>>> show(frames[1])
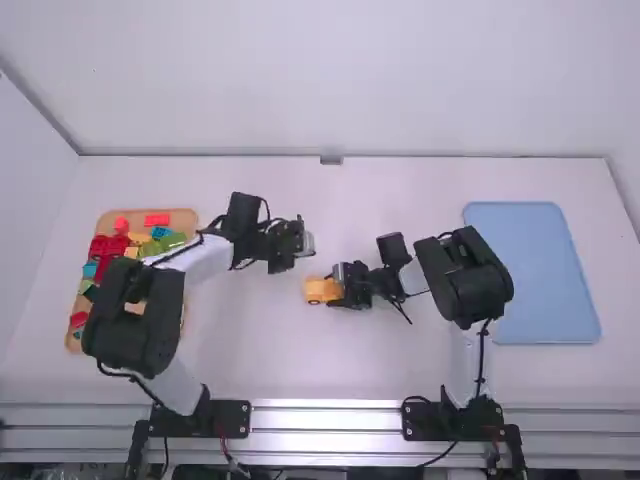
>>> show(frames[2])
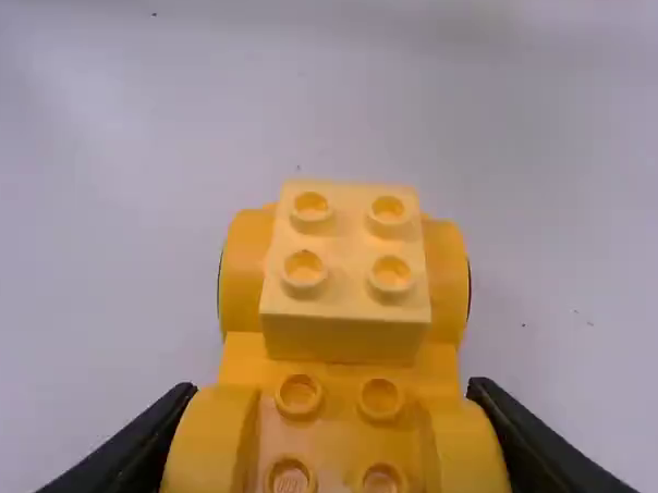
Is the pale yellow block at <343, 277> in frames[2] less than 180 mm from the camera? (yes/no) yes
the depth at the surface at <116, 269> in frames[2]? about 128 mm
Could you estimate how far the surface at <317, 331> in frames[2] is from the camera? about 85 mm
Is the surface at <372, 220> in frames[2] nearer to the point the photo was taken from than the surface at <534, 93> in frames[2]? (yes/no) yes
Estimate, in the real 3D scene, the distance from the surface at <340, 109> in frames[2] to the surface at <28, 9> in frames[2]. about 178 mm
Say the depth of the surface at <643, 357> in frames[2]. about 121 mm
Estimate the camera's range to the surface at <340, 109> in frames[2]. about 186 mm
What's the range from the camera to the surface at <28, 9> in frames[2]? about 223 mm
